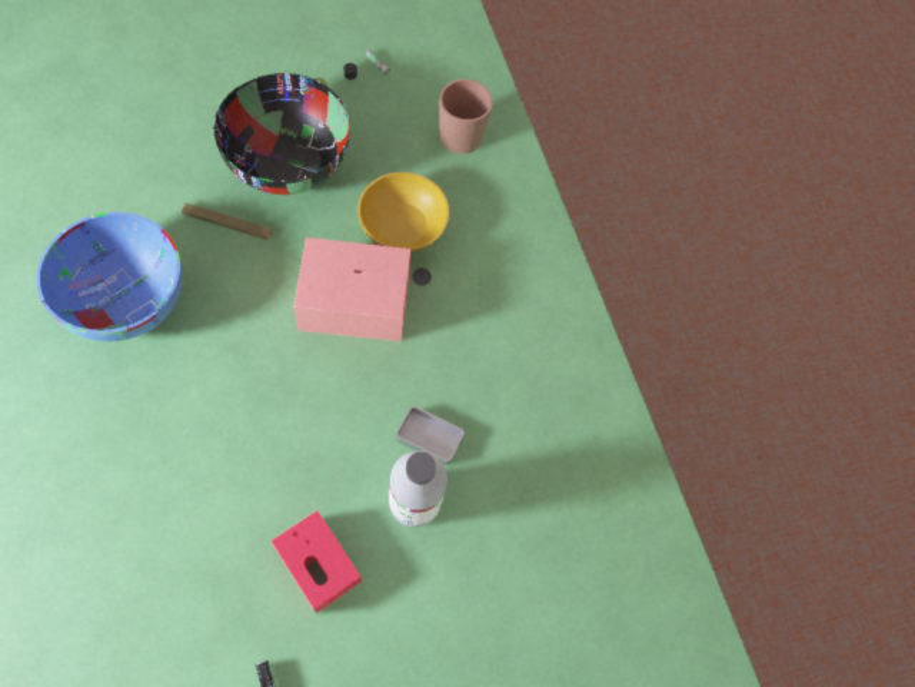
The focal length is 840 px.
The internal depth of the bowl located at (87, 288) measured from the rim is 71 millimeters.
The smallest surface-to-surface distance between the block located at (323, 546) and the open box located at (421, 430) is 124 millimeters.
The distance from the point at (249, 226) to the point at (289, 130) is 160 millimeters.
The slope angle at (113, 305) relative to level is 0°.
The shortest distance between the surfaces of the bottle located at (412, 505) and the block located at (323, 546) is 69 millimeters.
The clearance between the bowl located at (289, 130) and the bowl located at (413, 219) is 43 millimeters.
